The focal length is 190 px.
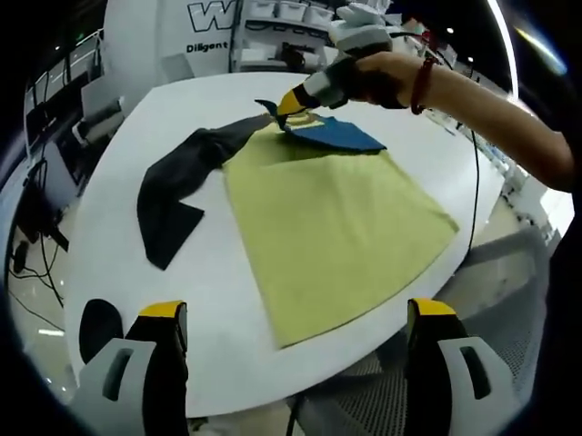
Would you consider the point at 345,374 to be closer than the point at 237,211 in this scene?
Yes

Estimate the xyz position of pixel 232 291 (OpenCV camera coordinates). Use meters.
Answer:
(-0.062, 0.072, 0.174)

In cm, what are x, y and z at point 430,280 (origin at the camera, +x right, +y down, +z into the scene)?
(18.7, 8.6, 21.0)

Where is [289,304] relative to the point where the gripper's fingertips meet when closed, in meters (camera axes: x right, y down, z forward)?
(-0.003, 0.033, 0.049)

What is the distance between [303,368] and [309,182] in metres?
0.24

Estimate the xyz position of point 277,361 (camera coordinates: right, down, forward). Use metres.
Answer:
(-0.016, 0.128, 0.138)

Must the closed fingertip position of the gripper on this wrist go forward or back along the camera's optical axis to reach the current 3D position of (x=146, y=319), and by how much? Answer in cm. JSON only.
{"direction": "back", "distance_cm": 5.9}

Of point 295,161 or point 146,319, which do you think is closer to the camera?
point 146,319

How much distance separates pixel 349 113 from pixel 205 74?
7.544 feet

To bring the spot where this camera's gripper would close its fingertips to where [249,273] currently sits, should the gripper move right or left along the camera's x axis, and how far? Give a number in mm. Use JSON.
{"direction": "left", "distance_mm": 44}

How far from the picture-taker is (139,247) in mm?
177

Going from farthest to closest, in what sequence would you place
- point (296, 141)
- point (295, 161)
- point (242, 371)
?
point (296, 141) → point (295, 161) → point (242, 371)

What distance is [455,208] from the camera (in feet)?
1.09

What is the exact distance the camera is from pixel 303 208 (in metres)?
0.25

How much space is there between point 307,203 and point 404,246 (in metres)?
0.15

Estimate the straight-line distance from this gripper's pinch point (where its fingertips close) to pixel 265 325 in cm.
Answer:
6.5

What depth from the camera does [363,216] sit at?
0.26 m

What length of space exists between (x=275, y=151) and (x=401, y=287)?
0.942 feet

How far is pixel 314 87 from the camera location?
0.19m

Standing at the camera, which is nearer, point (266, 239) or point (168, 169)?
point (266, 239)

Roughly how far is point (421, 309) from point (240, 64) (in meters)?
2.23

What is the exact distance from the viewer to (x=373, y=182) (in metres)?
0.32

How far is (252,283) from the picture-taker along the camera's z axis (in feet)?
0.60

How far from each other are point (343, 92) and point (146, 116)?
0.57 meters

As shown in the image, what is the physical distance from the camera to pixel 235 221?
225 mm

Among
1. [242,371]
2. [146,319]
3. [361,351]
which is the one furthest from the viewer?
[361,351]

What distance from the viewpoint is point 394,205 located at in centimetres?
28.6
